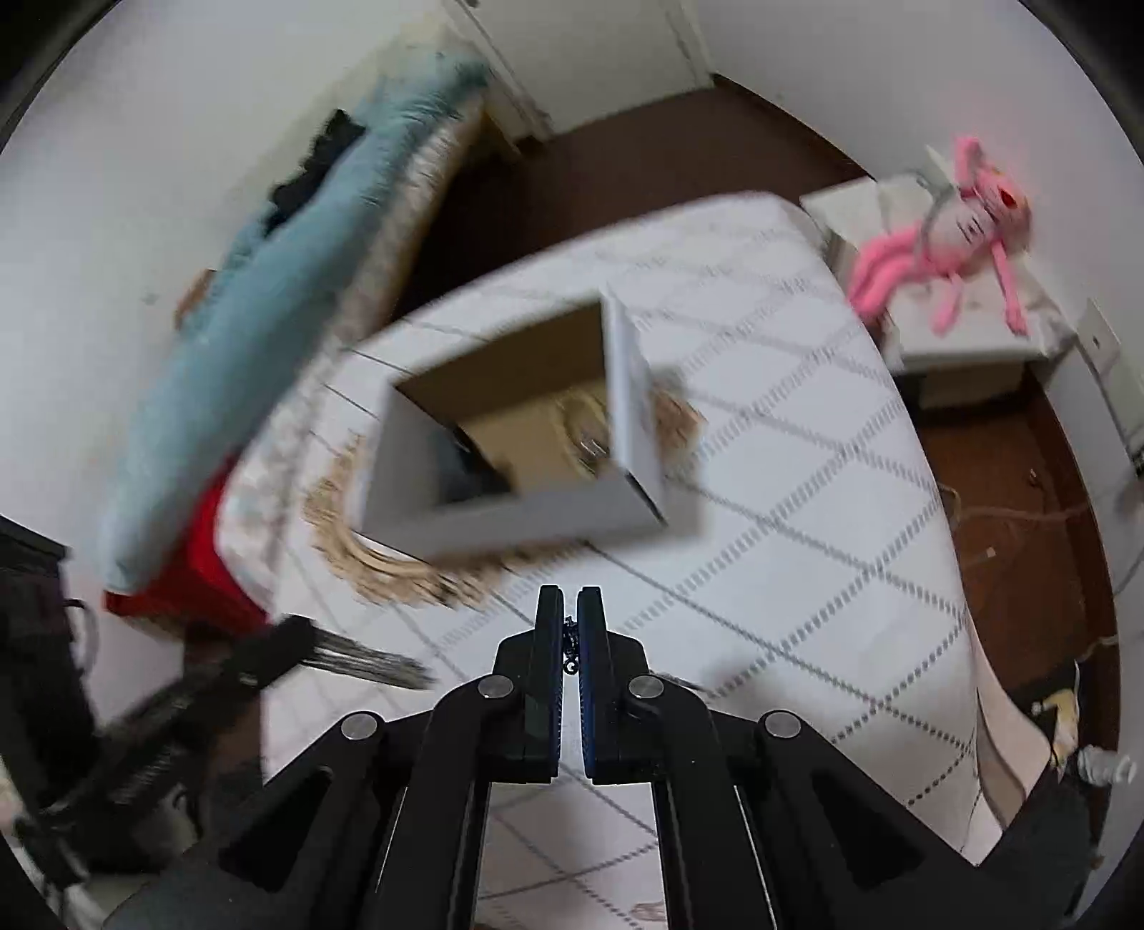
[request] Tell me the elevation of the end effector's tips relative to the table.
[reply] About 11.0 centimetres.
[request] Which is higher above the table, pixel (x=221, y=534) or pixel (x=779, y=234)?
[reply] Pixel (x=221, y=534).
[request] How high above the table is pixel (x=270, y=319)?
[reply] About 10.6 centimetres.
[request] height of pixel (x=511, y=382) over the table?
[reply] About 2.5 centimetres.
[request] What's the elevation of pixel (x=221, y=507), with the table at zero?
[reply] About 5.0 centimetres.
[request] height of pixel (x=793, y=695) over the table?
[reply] About 0.0 centimetres.
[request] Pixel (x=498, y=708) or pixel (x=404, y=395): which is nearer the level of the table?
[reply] Pixel (x=404, y=395).
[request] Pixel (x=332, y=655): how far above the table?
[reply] About 11.4 centimetres.
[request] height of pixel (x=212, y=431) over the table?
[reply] About 10.3 centimetres.
